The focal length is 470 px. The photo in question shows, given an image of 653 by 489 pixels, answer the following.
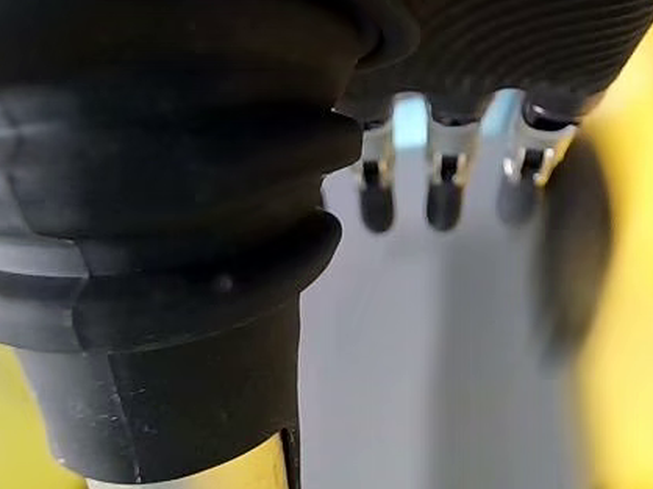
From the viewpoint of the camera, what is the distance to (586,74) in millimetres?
94

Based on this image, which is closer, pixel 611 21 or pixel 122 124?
pixel 122 124

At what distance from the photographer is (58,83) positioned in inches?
1.88

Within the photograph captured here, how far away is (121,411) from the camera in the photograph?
7.1cm

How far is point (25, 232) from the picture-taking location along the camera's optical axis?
5.7 cm

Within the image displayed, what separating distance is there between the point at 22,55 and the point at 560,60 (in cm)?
8.7

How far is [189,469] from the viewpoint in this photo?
0.076 metres

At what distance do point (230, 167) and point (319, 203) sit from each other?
2.8 cm

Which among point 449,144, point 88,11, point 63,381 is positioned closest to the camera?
point 88,11

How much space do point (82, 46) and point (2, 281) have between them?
0.111 ft

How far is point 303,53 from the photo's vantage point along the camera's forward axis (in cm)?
6.0

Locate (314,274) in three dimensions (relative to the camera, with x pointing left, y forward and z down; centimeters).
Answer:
(0.2, 7.3, 0.5)

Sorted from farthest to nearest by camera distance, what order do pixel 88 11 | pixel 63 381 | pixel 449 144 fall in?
pixel 449 144, pixel 63 381, pixel 88 11

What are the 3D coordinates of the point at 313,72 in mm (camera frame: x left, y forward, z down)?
(2, 63, -22)

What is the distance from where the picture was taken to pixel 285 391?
0.082 meters

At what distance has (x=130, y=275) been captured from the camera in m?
0.061

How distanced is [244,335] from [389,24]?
48 millimetres

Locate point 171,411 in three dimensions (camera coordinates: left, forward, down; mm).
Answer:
(23, 72, 25)

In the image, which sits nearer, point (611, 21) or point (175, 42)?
point (175, 42)

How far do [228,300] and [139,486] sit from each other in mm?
38

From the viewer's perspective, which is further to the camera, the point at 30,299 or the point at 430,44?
the point at 430,44

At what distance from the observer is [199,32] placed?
4.9cm

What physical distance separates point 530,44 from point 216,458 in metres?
0.090
